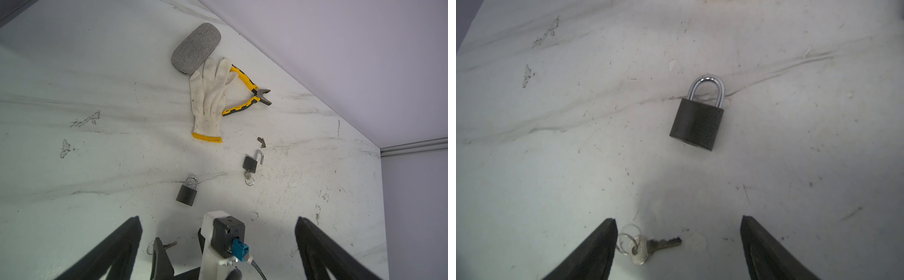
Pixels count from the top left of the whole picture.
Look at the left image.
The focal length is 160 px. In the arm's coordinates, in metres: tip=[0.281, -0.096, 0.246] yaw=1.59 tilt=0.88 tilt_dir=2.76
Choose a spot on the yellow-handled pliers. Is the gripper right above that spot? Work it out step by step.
Yellow-handled pliers: pixel (255, 99)
Spot straight below the gripper: (165, 205)
Gap right in the image ≈ 0.203 m
Gap up in the image ≈ 0.242 m
Image right, in the arm's axes = (cos(yaw), sin(yaw)) = (cos(1.59), sin(1.59)) = (-0.019, 1.000)
Image up, in the arm's axes = (-sin(yaw), cos(yaw)) = (-1.000, -0.019)
Move = gap right × image right + gap up × image up = 0.203 × (-0.019, 1.000) + 0.242 × (-1.000, -0.019) = (-0.246, 0.198) m
New position = tip + move = (0.281, -0.096) + (-0.246, 0.198) = (0.035, 0.102) m
Length of the move = √((-0.246)² + 0.198²) = 0.316 m
Lined up (within 0.02 m)? 0.316 ≥ 0.02, so no
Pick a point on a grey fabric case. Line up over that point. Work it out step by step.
Grey fabric case: pixel (196, 48)
Spot straight below the gripper: (165, 205)
Gap right in the image ≈ 0.031 m
Gap up in the image ≈ 0.313 m
Image right, in the arm's axes = (cos(yaw), sin(yaw)) = (cos(1.59), sin(1.59)) = (-0.019, 1.000)
Image up, in the arm's axes = (-sin(yaw), cos(yaw)) = (-1.000, -0.019)
Move = gap right × image right + gap up × image up = 0.031 × (-0.019, 1.000) + 0.313 × (-1.000, -0.019) = (-0.314, 0.025) m
New position = tip + move = (0.281, -0.096) + (-0.314, 0.025) = (-0.033, -0.071) m
Length of the move = √((-0.314)² + 0.025²) = 0.315 m
Lined up before the move (within 0.02 m)? 0.315 ≥ 0.02, so no
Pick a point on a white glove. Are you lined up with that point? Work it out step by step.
White glove: pixel (208, 101)
Spot straight below the gripper: (165, 205)
Gap right in the image ≈ 0.070 m
Gap up in the image ≈ 0.206 m
Image right, in the arm's axes = (cos(yaw), sin(yaw)) = (cos(1.59), sin(1.59)) = (-0.019, 1.000)
Image up, in the arm's axes = (-sin(yaw), cos(yaw)) = (-1.000, -0.019)
Move = gap right × image right + gap up × image up = 0.070 × (-0.019, 1.000) + 0.206 × (-1.000, -0.019) = (-0.207, 0.066) m
New position = tip + move = (0.281, -0.096) + (-0.207, 0.066) = (0.074, -0.030) m
Length of the move = √((-0.207)² + 0.066²) = 0.217 m
Lined up (within 0.02 m)? 0.217 ≥ 0.02, so no
